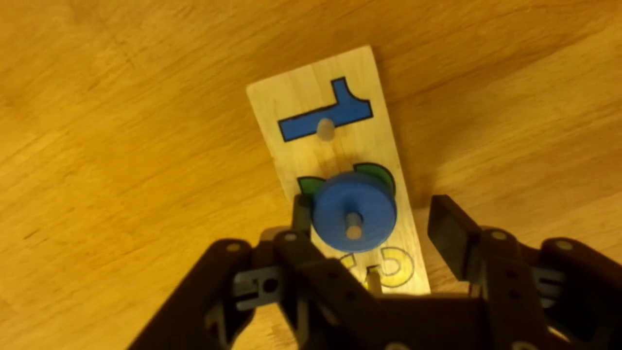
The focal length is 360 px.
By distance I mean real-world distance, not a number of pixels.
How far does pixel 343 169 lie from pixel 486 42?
0.262 ft

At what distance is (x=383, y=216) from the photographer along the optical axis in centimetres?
16.1

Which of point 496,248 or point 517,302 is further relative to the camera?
point 496,248

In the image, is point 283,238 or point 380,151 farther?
point 380,151

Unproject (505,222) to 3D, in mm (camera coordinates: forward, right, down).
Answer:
(178, 97, 23)

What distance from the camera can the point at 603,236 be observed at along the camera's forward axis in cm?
17.8

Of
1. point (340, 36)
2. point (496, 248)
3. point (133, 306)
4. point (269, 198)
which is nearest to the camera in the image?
point (496, 248)

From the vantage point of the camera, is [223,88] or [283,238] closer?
[283,238]

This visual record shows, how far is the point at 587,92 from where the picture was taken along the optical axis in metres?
0.152

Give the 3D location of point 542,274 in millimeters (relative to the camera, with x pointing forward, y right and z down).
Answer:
(114, 73, 31)

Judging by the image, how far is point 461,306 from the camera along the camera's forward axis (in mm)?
92

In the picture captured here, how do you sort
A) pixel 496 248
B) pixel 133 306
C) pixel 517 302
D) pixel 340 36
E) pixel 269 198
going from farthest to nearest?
pixel 133 306 > pixel 269 198 > pixel 340 36 > pixel 496 248 > pixel 517 302

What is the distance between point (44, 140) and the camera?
175mm

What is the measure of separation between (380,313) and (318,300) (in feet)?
0.054

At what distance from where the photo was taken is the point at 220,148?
17.2 cm

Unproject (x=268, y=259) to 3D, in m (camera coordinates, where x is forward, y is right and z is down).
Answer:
(0.118, -0.014, 0.028)

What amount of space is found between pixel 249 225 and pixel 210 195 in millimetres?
26

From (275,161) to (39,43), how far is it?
0.378 ft

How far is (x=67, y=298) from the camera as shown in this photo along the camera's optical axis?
0.214 m

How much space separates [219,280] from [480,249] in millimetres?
84

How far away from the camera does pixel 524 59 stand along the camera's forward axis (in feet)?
0.488

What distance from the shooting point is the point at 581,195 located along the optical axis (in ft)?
0.559

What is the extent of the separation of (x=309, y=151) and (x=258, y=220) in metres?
0.049
